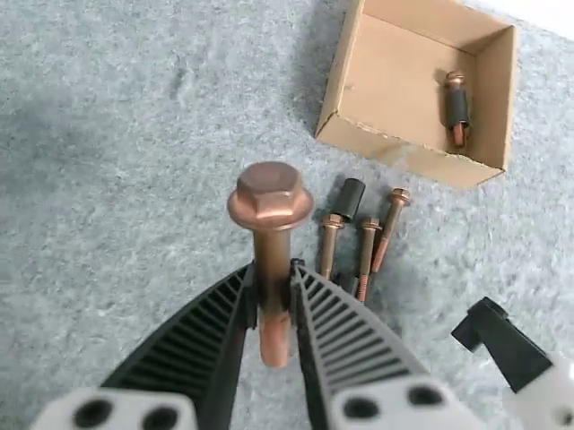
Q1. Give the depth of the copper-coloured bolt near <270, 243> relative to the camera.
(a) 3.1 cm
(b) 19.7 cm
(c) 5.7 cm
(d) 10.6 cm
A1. d

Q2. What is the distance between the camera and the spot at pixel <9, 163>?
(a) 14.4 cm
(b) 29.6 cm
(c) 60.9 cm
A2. b

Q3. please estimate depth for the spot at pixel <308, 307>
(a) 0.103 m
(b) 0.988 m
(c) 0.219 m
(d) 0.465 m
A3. a

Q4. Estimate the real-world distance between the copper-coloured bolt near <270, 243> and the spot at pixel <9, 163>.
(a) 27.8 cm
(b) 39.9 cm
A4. a

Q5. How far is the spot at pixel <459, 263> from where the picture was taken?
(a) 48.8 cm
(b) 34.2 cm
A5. b

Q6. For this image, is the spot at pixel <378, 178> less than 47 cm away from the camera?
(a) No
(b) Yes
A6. b

